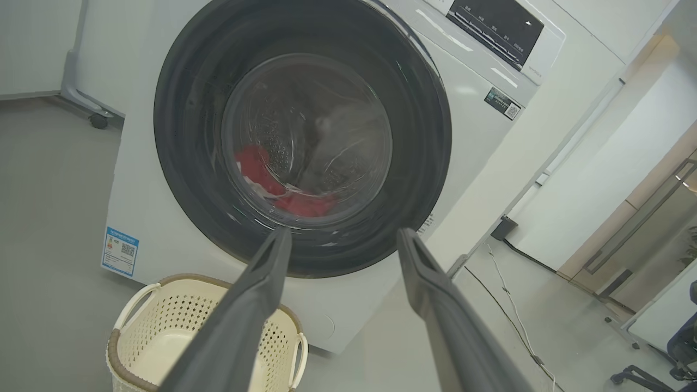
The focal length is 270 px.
Input: Checking: how far is the dark QR sticker at x=501, y=103 from the blue label at x=120, y=251? Answer in cm. No need to be exact. Format: JSON
Output: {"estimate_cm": 72}
Input: Order the blue label at x=120, y=251 and the dark QR sticker at x=501, y=103 by distance to the camera: which is closest? Format: JSON
Output: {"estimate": "dark QR sticker"}
Input: How wide should I open the fingers to get around the blue label at x=120, y=251? Answer in cm. No need to be exact. Format: JSON
Output: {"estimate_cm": 6}
